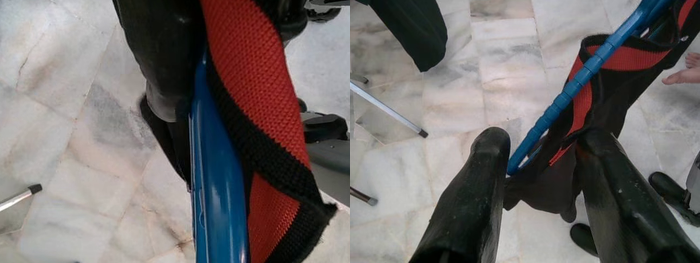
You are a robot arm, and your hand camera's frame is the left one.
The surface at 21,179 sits 89.5cm from the camera.
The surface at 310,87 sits 72.4cm from the camera.
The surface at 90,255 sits 94.2cm from the camera.
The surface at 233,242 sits 6.6cm from the camera.
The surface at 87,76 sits 79.5cm from the camera.
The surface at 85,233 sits 92.2cm from the camera.
